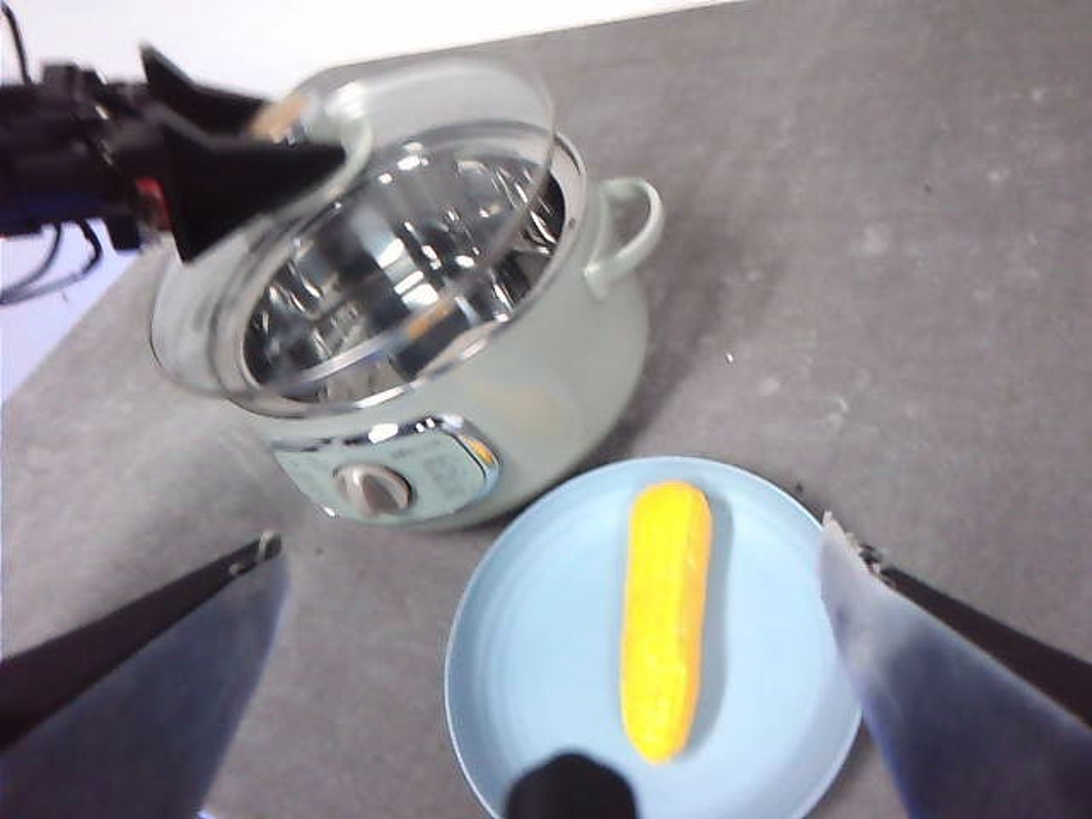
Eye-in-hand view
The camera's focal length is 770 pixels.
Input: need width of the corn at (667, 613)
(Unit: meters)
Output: approx. 0.037 meters
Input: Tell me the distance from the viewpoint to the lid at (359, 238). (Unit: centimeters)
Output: approx. 50.7 centimeters
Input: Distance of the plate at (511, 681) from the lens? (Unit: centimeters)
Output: approx. 38.6 centimeters
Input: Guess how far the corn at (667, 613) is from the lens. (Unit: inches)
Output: approx. 13.6 inches
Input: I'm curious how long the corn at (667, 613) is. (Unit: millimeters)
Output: approx. 129 millimeters
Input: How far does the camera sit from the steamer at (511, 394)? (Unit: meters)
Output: approx. 0.381 meters
